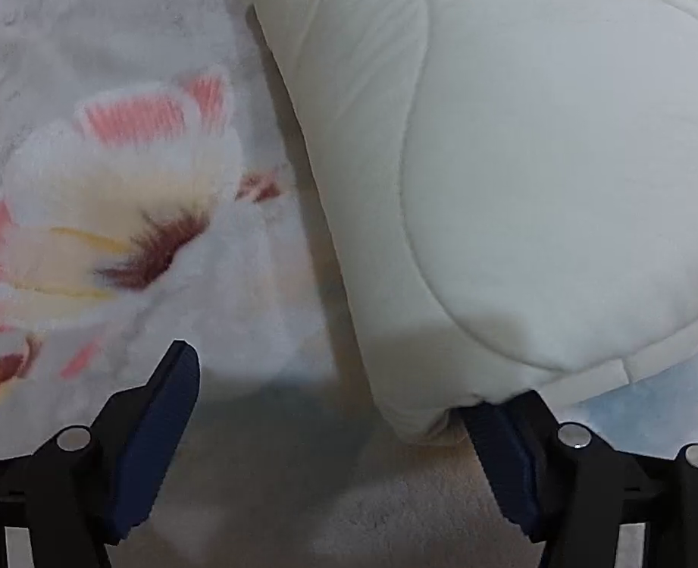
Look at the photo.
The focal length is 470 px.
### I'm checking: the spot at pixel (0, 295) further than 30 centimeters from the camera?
no

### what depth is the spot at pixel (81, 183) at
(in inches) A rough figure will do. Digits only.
8

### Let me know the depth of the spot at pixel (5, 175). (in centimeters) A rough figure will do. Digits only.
21

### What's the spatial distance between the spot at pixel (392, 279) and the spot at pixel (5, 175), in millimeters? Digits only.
247

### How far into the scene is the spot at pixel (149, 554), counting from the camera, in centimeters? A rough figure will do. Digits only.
12

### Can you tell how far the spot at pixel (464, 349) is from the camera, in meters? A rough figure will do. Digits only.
0.09

